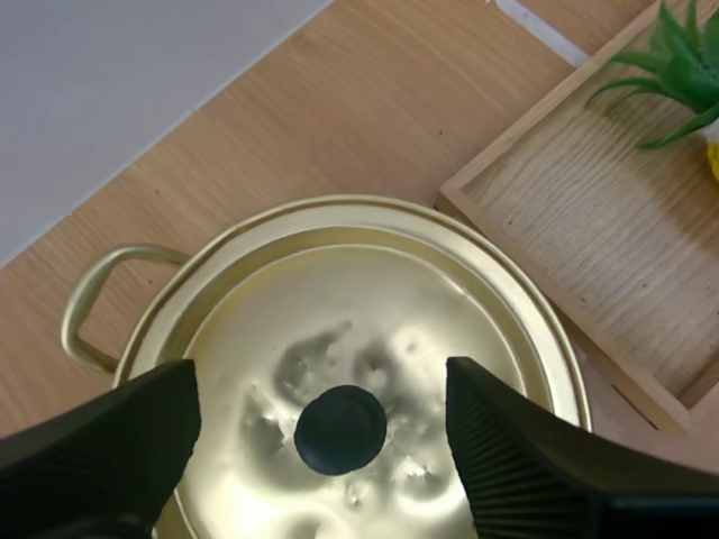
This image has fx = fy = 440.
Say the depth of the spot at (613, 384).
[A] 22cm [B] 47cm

A

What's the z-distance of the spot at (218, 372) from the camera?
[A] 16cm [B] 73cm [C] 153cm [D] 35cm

A

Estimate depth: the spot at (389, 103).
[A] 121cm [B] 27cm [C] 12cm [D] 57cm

B

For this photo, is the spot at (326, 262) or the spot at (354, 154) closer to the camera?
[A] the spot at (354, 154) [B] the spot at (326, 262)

B

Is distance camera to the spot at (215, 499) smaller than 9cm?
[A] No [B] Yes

A

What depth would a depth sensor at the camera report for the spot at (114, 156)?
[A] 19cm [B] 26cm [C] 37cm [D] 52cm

B

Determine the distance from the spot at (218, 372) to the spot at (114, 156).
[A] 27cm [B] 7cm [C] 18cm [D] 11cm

C

